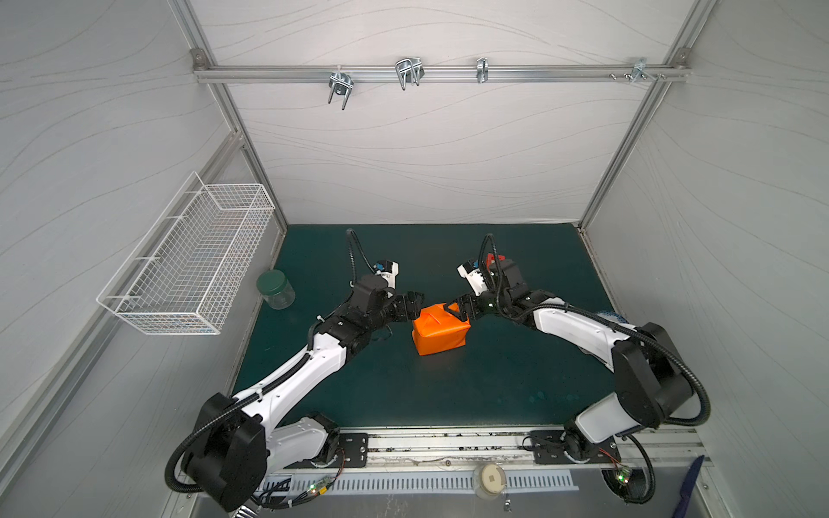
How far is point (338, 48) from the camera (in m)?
0.808
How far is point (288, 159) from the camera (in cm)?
103.9
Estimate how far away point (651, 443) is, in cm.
77.7
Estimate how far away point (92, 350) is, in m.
0.513
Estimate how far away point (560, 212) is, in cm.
124.1
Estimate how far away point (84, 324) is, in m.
0.529
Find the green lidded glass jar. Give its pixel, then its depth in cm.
(279, 293), 94.0 cm
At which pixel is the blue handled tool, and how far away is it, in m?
(689, 483), 0.712 m
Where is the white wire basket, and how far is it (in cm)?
(186, 273), 70.0 cm
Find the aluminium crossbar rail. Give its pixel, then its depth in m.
(659, 73), 0.816 m
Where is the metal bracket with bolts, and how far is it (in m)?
(640, 71), 0.786 m
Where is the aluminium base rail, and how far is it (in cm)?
(469, 449), 76.5 cm
